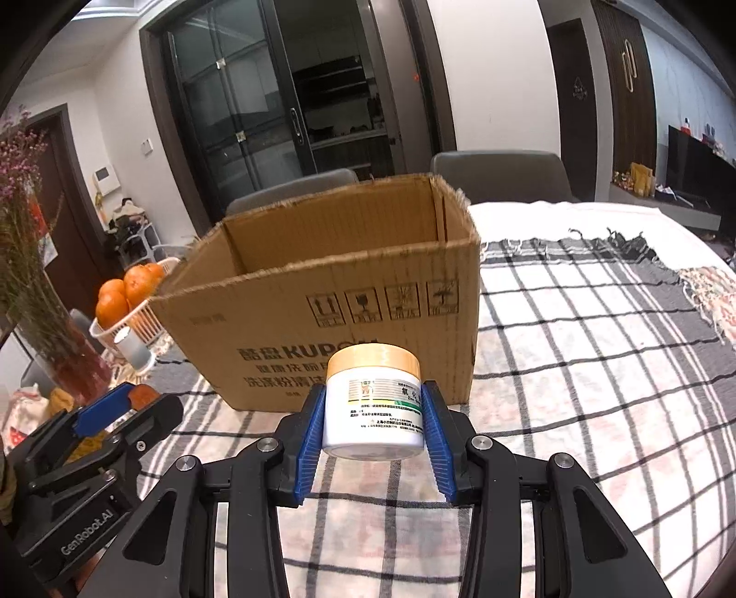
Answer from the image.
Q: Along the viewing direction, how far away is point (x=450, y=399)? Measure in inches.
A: Roughly 8.5 inches from the viewpoint.
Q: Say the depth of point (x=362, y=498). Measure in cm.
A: Close to 17.9 centimetres.
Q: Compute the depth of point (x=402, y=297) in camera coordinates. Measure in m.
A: 0.150 metres or so.
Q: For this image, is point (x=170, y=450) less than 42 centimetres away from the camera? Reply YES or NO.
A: YES
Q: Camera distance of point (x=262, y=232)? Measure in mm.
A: Around 278 millimetres.
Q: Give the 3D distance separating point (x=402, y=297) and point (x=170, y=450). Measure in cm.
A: Best guess: 29.6 centimetres.
